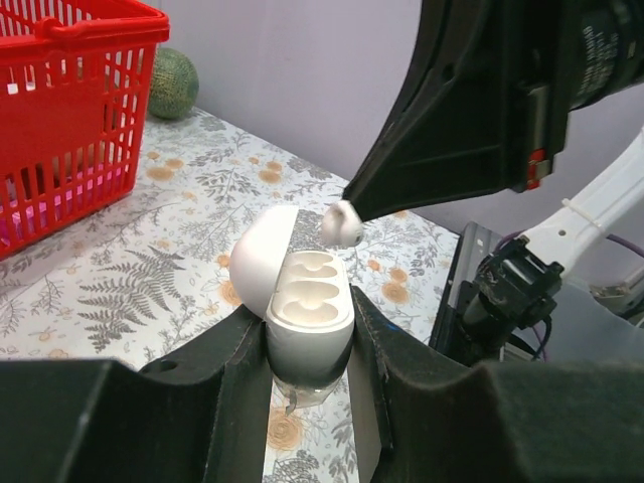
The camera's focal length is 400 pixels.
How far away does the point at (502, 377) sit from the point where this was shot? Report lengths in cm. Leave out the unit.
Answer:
3.4
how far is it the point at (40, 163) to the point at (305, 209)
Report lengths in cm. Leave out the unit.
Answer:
36.8
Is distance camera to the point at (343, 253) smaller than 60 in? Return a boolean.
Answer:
true
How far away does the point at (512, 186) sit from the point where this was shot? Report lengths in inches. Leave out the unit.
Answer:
7.7
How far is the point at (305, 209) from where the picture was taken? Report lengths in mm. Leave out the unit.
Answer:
652
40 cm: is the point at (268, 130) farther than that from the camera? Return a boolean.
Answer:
true
